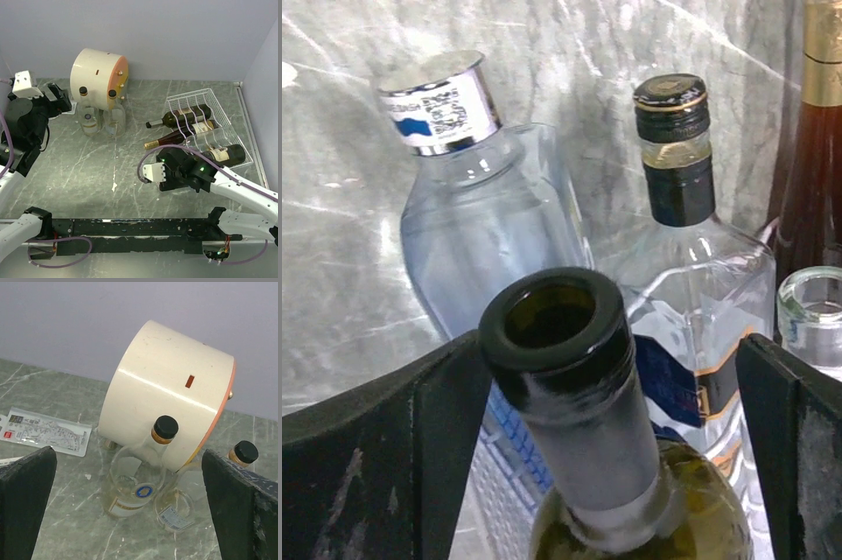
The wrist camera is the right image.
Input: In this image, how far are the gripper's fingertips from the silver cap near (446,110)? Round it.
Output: roughly 3 in
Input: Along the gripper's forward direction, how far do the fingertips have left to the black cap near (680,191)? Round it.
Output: roughly 3 in
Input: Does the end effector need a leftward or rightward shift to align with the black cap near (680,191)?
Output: right
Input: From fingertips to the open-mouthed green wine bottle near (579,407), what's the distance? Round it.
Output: roughly 2 in
